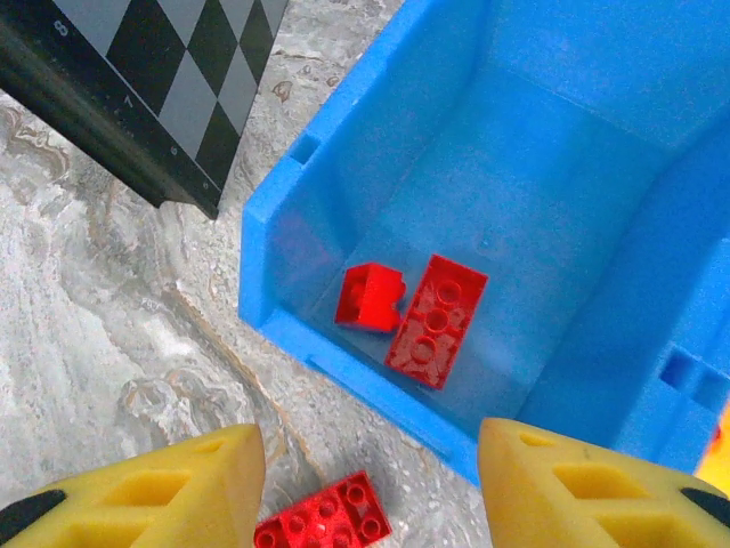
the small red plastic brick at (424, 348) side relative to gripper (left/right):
right
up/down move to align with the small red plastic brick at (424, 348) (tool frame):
down by 6 cm
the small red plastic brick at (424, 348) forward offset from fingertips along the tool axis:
12 cm
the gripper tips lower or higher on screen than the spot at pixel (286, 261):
lower
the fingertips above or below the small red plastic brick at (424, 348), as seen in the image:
below
